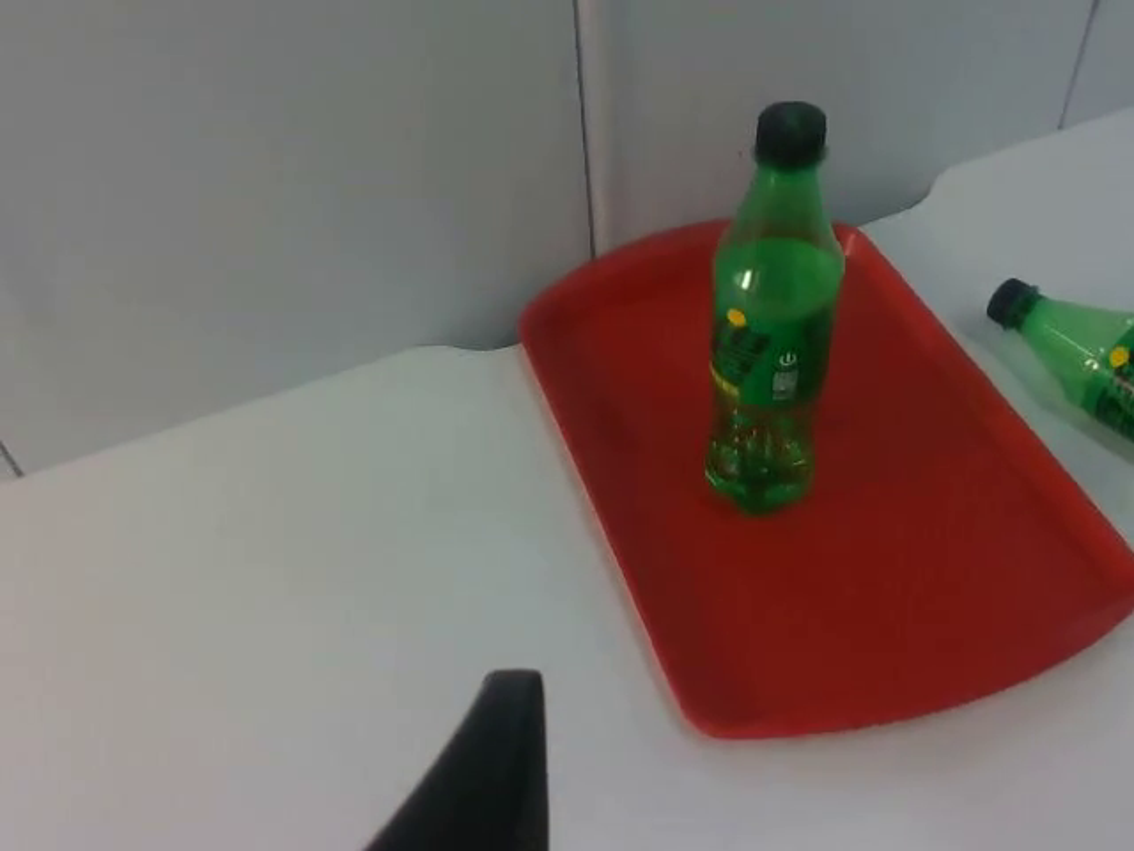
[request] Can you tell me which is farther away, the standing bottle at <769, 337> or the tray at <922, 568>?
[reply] tray
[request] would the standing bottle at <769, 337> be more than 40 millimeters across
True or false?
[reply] true
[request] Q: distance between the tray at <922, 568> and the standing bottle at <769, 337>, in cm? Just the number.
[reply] 17.1
